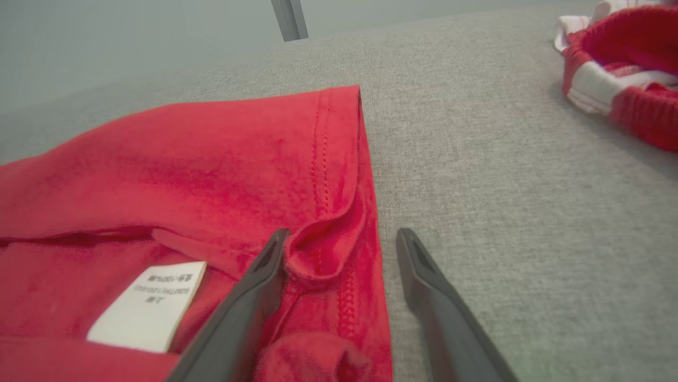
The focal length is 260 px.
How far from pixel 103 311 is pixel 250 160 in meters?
0.076

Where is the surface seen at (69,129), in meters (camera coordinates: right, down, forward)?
(-0.234, -0.073, 0.221)

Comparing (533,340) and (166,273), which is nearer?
(533,340)

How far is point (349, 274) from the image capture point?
0.088 metres

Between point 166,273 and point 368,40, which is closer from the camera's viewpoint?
point 166,273

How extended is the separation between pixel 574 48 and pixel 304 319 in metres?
0.164

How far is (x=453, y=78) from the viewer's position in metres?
0.153

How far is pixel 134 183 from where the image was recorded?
0.109 metres

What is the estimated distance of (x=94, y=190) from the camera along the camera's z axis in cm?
11.0

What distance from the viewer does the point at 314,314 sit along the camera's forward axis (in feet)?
0.274

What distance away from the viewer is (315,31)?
525mm

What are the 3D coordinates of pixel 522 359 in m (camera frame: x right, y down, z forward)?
(0.051, 0.041, 0.070)

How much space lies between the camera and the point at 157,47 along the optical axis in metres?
0.587

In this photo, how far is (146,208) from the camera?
0.340ft

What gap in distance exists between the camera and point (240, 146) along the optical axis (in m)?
0.106

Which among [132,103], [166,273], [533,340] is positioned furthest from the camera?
[132,103]

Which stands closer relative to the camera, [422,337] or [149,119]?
[422,337]

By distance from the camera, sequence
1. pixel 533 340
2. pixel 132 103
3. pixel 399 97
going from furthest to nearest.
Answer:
1. pixel 132 103
2. pixel 399 97
3. pixel 533 340

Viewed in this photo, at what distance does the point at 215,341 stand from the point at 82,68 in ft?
3.056

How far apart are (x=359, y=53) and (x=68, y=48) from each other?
819 mm

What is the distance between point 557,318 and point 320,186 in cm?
8.6

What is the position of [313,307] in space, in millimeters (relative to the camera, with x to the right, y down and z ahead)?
(-7, 31, 85)

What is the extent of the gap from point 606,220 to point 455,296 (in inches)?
2.61
